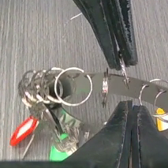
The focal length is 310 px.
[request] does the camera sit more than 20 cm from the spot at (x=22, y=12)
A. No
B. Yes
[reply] B
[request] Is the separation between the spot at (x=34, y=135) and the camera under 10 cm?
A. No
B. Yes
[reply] A
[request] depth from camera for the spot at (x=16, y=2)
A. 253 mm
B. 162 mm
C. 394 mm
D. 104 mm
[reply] C
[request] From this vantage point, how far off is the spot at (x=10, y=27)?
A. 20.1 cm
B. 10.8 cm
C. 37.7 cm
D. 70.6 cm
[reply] C
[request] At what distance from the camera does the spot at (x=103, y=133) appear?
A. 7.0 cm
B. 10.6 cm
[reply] B
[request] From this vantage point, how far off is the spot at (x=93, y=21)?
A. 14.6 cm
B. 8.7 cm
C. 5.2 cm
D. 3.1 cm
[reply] A
